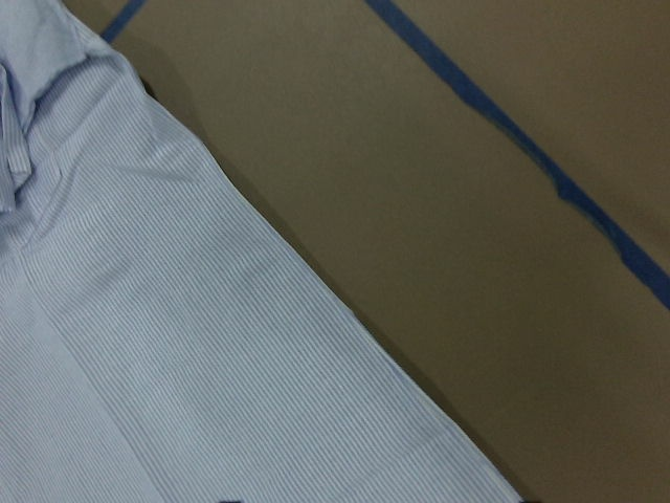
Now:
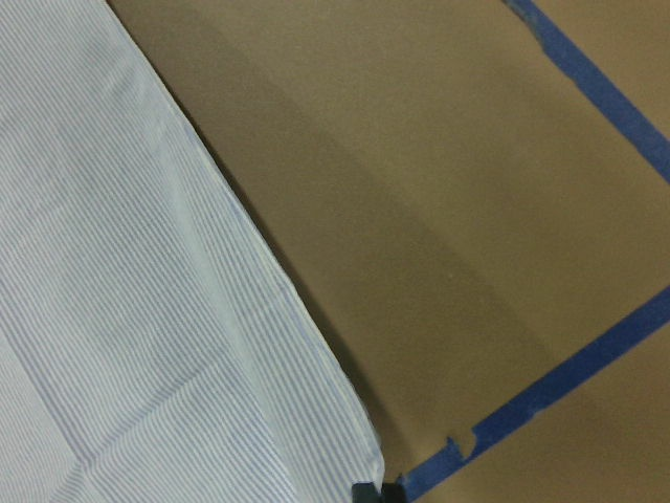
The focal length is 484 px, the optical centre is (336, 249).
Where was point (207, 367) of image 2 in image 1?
out of view
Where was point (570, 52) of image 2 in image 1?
[645, 261]
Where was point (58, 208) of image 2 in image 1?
[188, 366]
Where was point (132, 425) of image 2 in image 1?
out of view
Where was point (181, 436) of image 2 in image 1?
out of view
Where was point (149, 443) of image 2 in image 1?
out of view
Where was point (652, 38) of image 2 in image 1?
out of view
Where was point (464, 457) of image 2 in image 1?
out of view
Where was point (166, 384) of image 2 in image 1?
out of view
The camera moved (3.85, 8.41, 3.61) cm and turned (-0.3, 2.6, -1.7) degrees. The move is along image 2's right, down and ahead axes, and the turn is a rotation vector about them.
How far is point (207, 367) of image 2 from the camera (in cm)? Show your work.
In image 1: out of view, so can't triangulate
Estimated depth ~ 21.8 cm
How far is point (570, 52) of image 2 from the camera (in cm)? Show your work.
In image 1: (645, 261)
Lens distortion: small
Without the rotation = (645, 261) rotated by (0.3, -2.6, 1.7) degrees = (614, 267)
Parallax in y = 267 - 52 = 215 px
Pixels from centre = 267 - 249 = 18 px
Depth = (focal length * move down - pixels from centre * move ahead) / parallax = (484 * 8.41 - 18 * 3.61) / 215 = (4070.44 - 64.98) / 215 = 4005.46 / 215 = 18.6 cm
